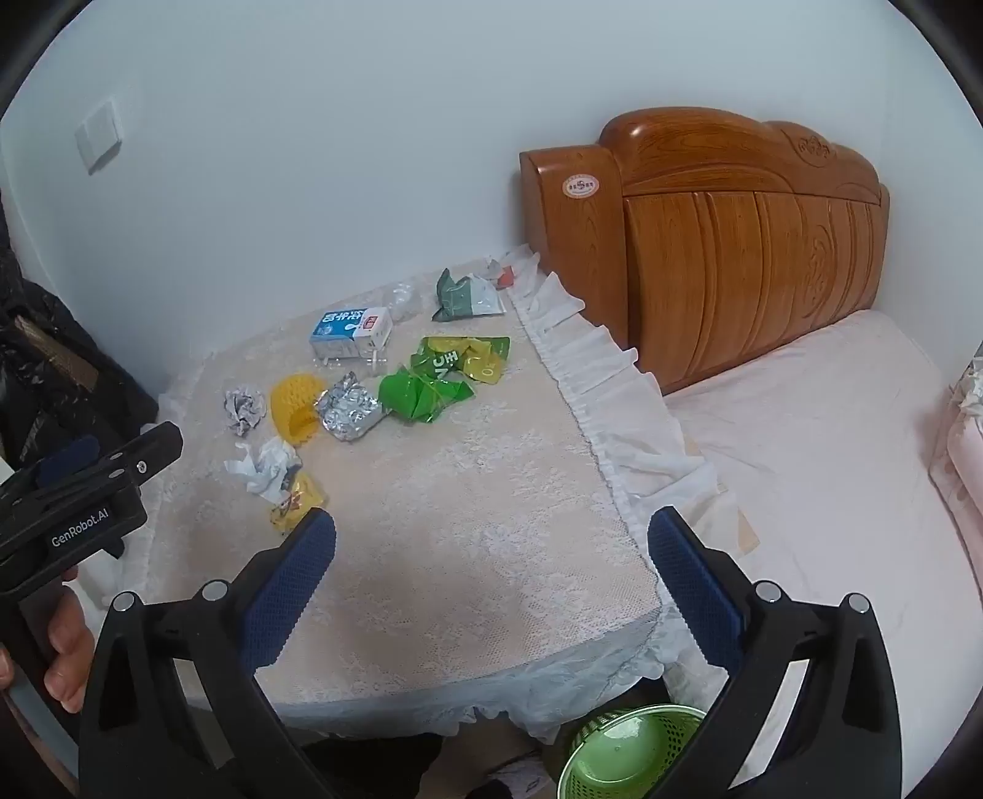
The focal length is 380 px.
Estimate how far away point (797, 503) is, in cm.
54.0
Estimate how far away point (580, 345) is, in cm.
43.9
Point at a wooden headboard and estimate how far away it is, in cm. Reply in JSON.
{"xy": [714, 236], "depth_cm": 54.2}
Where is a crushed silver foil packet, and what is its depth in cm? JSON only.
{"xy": [349, 412], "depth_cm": 42.0}
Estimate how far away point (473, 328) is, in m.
0.499
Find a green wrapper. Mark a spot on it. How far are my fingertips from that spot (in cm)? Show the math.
Where the fingertips would meet: pixel (493, 509), depth ≈ 12.9 cm
Green wrapper: pixel (418, 397), depth ≈ 38.3 cm
Forward = object depth - fingertip depth = 38.3 - 12.9 = 25.4 cm
Right of the fingertips ≈ -7.5 cm
Down from the fingertips ≈ -4.4 cm
Distance = √(forward² + right² + down²) = √(25.4² + (-7.5)² + (-4.4)²) = 26.8 cm
